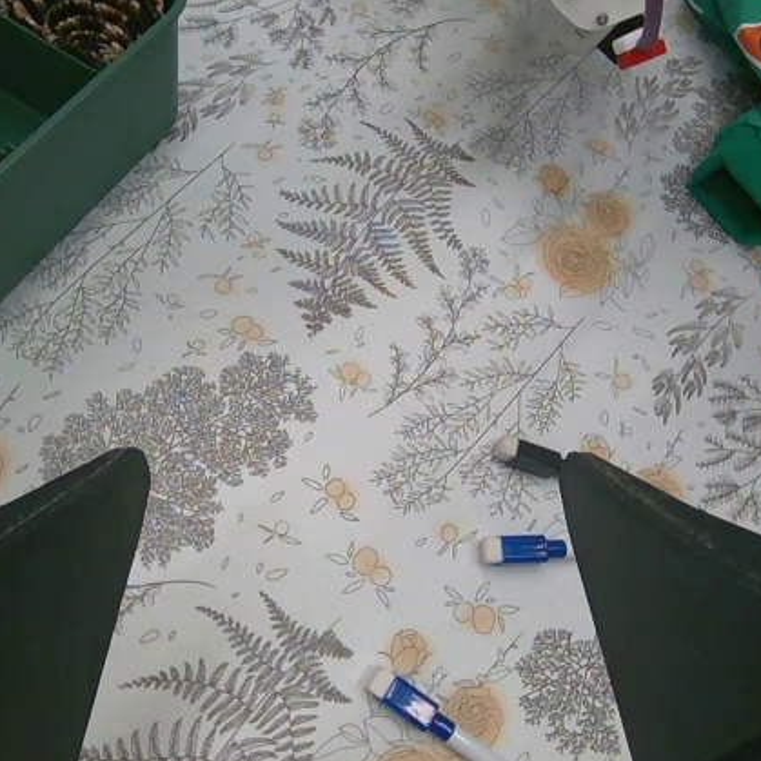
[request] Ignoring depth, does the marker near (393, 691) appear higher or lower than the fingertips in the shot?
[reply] Lower.
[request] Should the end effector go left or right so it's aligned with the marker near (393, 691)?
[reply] Right.
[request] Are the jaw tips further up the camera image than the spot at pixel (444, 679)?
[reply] Yes.
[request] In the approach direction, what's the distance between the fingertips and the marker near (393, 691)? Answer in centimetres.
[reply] 0.9 cm.
